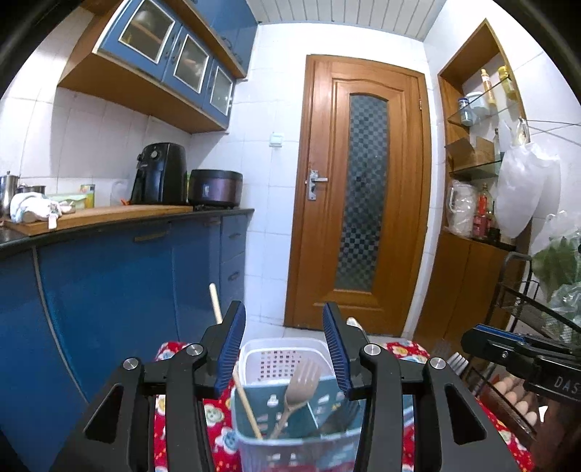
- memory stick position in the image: No memory stick in this image.
- wooden stick pixel: column 244, row 399
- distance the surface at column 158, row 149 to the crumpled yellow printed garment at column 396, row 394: Crumpled yellow printed garment not visible.
- farther item, the surface at column 398, row 77 vs the white perforated basket: The surface at column 398, row 77.
- wooden door (x, y): column 359, row 196
- the surface at column 332, row 289 depth (from camera): 56 in.
